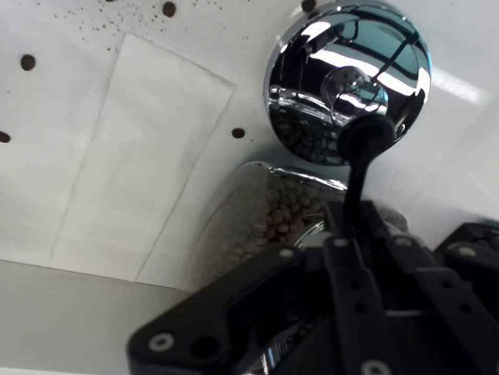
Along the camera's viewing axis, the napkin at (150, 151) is 309 mm out.
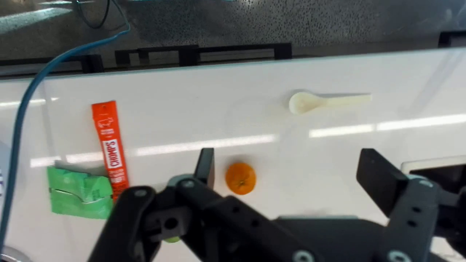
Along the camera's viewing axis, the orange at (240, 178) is 439 mm out.
